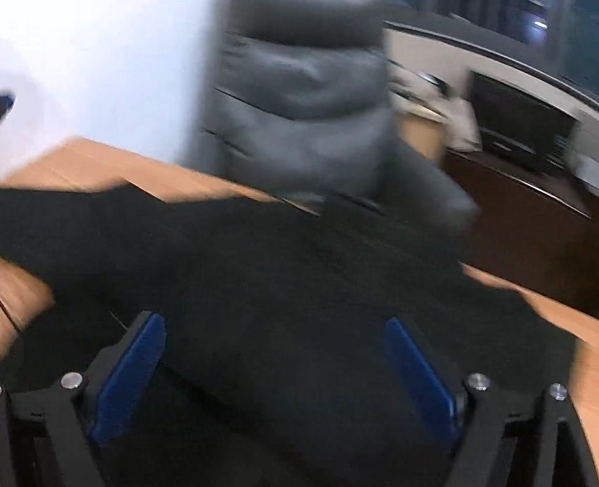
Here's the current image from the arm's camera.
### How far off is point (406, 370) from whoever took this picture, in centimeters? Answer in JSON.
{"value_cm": 9.9}

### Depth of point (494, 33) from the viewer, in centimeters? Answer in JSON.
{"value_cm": 101.8}

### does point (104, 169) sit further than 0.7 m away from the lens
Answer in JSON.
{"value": false}

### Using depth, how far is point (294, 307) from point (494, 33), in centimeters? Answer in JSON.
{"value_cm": 157.8}

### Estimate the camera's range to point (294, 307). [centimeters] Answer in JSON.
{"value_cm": 27.6}

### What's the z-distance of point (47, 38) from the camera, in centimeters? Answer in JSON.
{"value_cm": 40.9}

